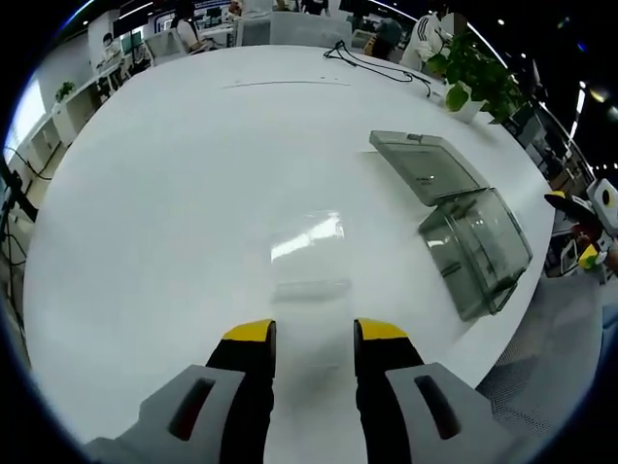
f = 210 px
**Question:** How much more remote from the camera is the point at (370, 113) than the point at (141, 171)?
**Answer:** Around 132 millimetres

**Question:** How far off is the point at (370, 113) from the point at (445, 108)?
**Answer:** Around 438 millimetres

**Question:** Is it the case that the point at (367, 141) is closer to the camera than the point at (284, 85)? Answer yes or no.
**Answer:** Yes

